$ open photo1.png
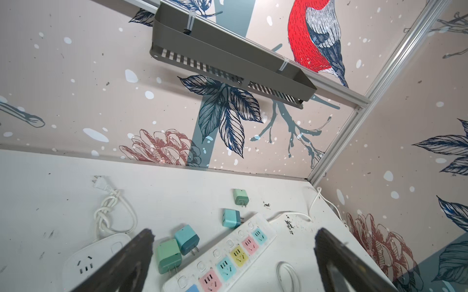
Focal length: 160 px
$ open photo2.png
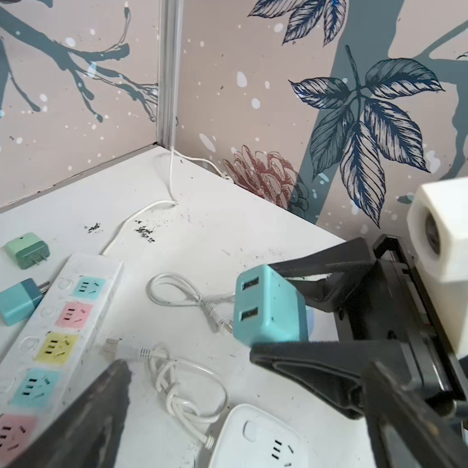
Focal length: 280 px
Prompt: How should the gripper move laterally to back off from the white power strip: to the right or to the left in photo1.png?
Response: right

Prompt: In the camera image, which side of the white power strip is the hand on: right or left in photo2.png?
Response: right

